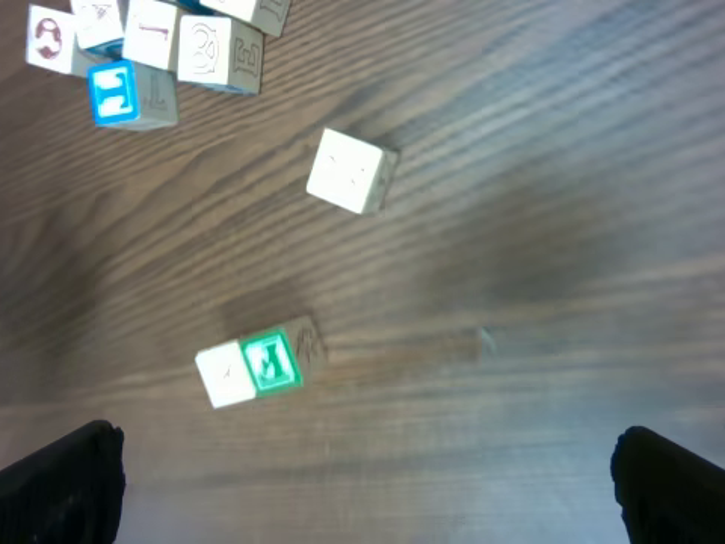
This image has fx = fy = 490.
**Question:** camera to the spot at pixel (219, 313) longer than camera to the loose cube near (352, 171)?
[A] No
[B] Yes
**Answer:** [B] Yes

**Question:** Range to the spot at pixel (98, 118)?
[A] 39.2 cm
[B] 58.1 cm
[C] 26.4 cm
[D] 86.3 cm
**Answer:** [C] 26.4 cm

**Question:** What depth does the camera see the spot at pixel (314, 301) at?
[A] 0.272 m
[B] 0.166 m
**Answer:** [A] 0.272 m

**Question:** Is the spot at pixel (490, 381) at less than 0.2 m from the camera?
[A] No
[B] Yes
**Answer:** [A] No

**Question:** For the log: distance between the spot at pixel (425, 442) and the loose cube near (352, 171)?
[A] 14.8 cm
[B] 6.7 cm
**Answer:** [A] 14.8 cm

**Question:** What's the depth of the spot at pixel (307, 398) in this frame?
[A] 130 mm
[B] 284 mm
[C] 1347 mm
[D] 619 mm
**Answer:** [B] 284 mm

